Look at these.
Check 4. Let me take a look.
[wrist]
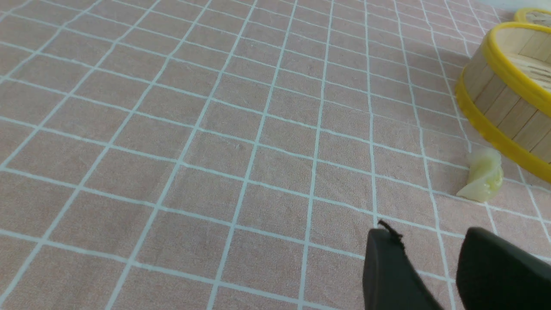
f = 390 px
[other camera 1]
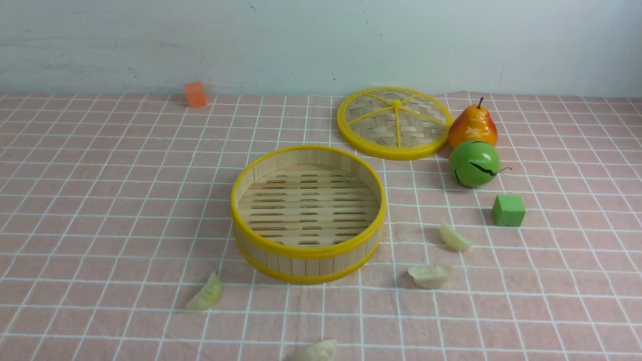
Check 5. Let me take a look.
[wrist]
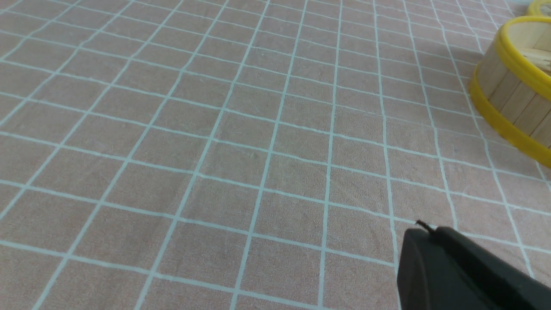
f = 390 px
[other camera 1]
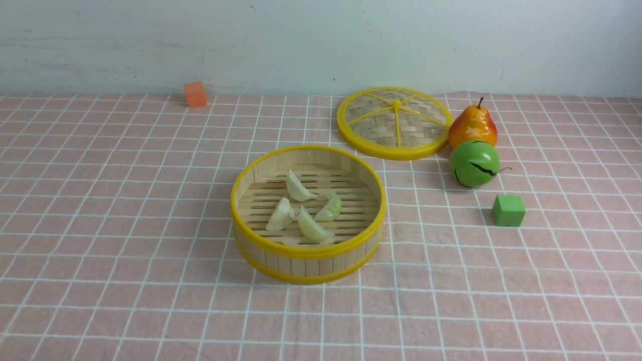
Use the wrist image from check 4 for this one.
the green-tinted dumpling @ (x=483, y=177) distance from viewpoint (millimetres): 329
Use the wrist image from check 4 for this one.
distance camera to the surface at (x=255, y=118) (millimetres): 340
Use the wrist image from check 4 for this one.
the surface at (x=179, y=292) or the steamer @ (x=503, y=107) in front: surface at (x=179, y=292)
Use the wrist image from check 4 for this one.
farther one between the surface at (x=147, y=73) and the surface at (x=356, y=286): surface at (x=147, y=73)
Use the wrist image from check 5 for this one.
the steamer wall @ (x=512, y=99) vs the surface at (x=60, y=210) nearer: surface at (x=60, y=210)
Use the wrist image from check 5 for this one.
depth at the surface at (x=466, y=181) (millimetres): 341
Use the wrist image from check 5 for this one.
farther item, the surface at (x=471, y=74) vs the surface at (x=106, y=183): surface at (x=471, y=74)
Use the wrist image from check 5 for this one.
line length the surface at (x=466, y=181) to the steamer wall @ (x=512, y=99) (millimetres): 95
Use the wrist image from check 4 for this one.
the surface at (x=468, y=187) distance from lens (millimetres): 332
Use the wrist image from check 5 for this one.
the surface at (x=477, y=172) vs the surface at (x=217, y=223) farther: surface at (x=477, y=172)
